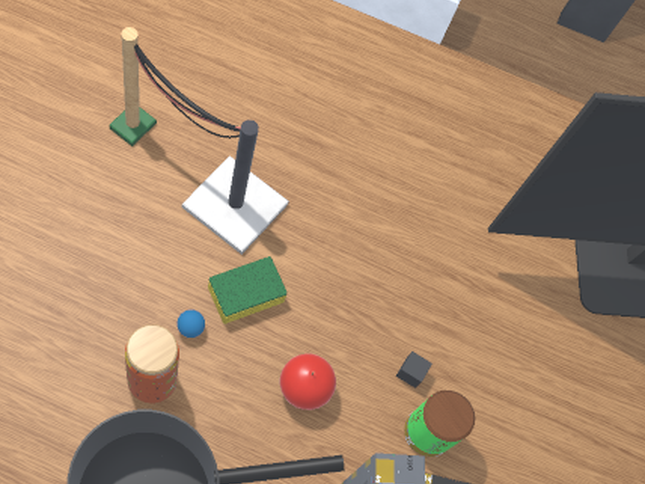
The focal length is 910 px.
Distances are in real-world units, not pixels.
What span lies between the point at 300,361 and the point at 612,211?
0.495 meters

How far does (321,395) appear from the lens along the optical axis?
4.272ft

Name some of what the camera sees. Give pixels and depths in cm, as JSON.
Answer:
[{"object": "sponge", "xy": [247, 290], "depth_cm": 137.8}, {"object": "block", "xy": [413, 370], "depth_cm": 137.4}, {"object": "jar", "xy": [151, 364], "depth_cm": 118.6}]

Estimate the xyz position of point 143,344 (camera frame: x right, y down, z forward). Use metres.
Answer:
(-0.239, 0.137, 1.195)

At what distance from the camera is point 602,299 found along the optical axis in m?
1.510

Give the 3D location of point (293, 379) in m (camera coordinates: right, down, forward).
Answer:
(-0.042, 0.197, 1.300)

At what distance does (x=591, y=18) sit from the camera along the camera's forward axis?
2627mm

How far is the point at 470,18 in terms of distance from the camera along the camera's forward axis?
8.686ft

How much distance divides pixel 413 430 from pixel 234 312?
315mm

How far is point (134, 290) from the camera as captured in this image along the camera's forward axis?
1.387m

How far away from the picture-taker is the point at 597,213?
136.4 centimetres

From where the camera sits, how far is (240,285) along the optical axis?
4.526ft

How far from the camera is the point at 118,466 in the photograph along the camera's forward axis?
126.5cm
